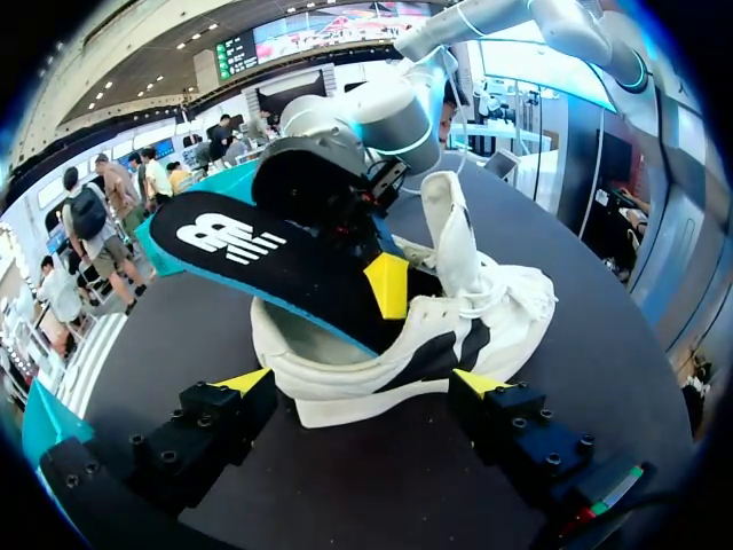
The distance between the lens and pixel (434,339) is 0.15 m.
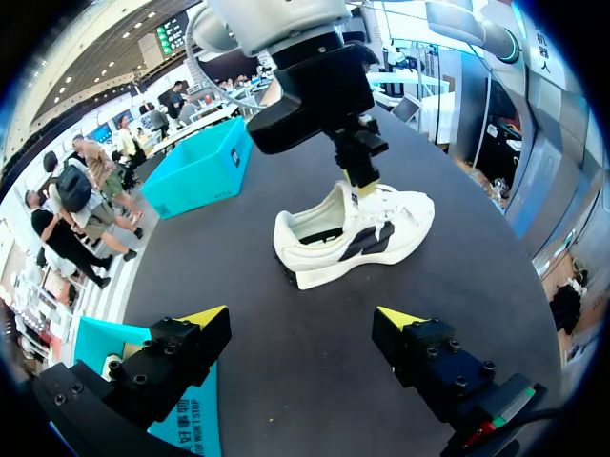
The distance between the lens and pixel (317,226) is 0.32 m.
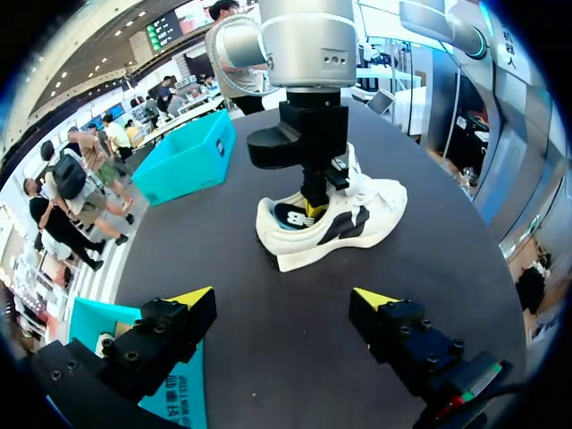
The distance between the lens and pixel (226,247) is 0.38 m.
